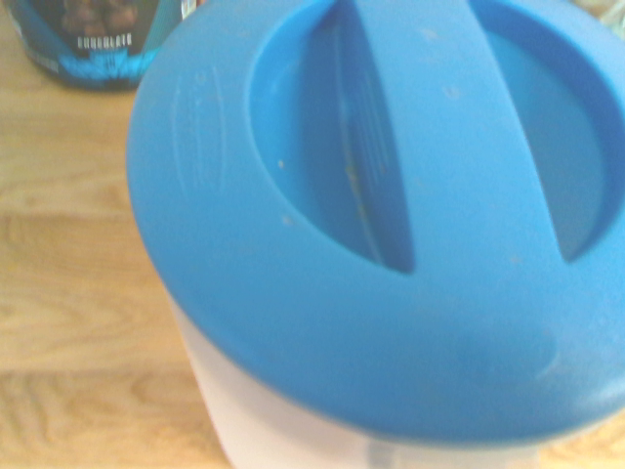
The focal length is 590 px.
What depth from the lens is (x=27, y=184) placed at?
1.181 ft

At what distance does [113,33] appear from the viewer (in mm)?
351

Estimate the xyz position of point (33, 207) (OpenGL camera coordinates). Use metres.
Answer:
(-0.165, 0.013, -0.353)

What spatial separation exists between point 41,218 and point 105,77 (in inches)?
3.88

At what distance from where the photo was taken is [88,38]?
1.150 feet

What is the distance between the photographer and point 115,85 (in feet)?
1.27

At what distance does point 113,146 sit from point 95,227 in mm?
59

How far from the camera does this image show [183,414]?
0.30m

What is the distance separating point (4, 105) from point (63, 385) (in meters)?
0.19

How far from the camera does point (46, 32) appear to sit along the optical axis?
34.9 centimetres

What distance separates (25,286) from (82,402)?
7.4 cm

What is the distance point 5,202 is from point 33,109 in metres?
0.07

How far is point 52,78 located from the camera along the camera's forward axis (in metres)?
0.39

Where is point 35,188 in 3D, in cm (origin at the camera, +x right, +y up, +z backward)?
(-16.7, 2.5, -35.9)

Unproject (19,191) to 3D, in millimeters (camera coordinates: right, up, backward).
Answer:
(-176, 22, -357)

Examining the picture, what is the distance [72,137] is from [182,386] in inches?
6.98

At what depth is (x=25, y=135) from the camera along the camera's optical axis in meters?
0.38

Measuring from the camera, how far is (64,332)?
31.9 cm
